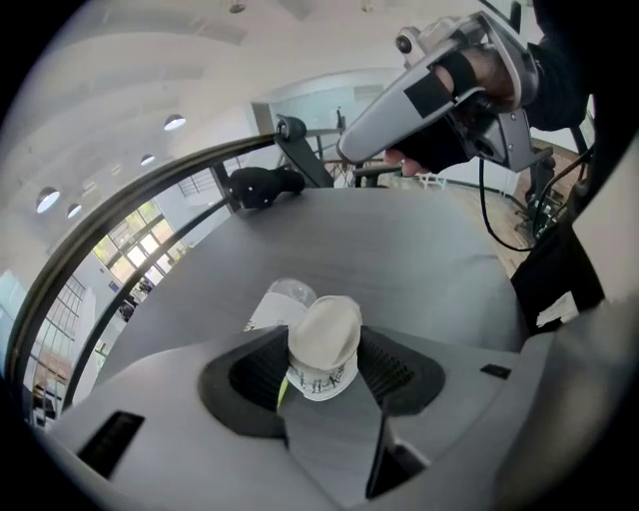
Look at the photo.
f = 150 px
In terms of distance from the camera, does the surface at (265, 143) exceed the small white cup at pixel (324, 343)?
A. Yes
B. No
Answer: A
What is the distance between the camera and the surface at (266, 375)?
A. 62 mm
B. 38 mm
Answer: A
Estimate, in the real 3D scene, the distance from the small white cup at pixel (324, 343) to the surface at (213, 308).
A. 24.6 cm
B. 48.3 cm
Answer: A
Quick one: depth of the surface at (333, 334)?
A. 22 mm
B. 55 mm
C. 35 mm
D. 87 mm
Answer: D
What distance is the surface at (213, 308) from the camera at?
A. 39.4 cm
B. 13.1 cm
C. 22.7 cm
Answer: C
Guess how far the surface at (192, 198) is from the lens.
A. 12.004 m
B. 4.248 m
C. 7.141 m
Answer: B
